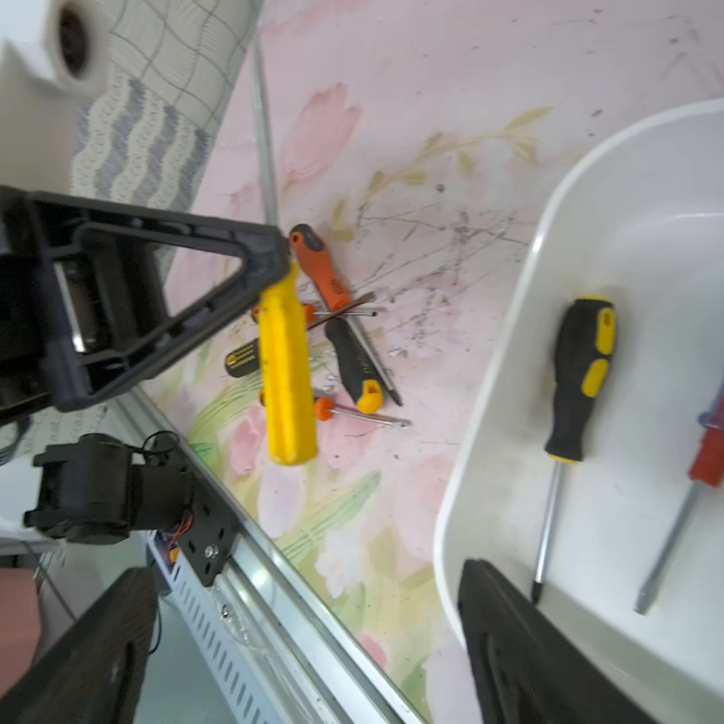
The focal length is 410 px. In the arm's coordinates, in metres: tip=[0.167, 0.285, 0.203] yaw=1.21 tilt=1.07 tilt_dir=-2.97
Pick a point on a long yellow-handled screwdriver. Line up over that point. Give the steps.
Long yellow-handled screwdriver: at (583, 348)
Going straight down, the gripper lands at: (537, 558)
Offset right in the picture: about 0.047 m
Offset up in the picture: about 0.096 m
Picture right, in the arm's axes = (cos(yaw), sin(yaw)) = (cos(1.21), sin(1.21)) = (0.353, 0.936)
Picture up, in the arm's axes = (-sin(yaw), cos(yaw)) = (-0.936, 0.353)
Move = offset right * picture right + offset up * picture up = 0.047 * (0.353, 0.936) + 0.096 * (-0.936, 0.353) = (-0.073, 0.078) m
New position = tip + move = (0.167, 0.285) + (-0.073, 0.078) = (0.094, 0.363) m
Distance to move = sqrt((-0.073)^2 + 0.078^2) = 0.107 m
Already lined up (within 0.02 m)? 0.107 >= 0.02, so no
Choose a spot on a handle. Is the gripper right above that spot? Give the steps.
Handle: at (362, 383)
Going straight down, the gripper lands at: (537, 558)
Offset right in the picture: about -0.093 m
Offset up in the picture: about 0.110 m
Picture right, in the arm's axes = (cos(yaw), sin(yaw)) = (cos(1.21), sin(1.21)) = (0.353, 0.936)
Picture up, in the arm's axes = (-sin(yaw), cos(yaw)) = (-0.936, 0.353)
Move = offset right * picture right + offset up * picture up = -0.093 * (0.353, 0.936) + 0.110 * (-0.936, 0.353) = (-0.136, -0.048) m
New position = tip + move = (0.167, 0.285) + (-0.136, -0.048) = (0.031, 0.237) m
Distance to move = sqrt((-0.136)^2 + (-0.048)^2) = 0.144 m
Lined up (within 0.02 m)? 0.144 >= 0.02, so no
